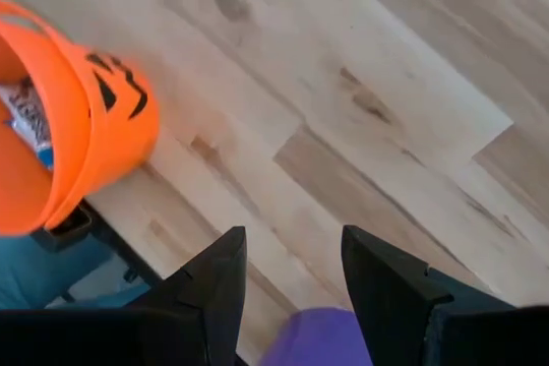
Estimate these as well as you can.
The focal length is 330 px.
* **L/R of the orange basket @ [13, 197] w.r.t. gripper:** Left
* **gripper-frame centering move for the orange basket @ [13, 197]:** Left: 0.212 m; down: 0.046 m
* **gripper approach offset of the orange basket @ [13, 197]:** 0.142 m
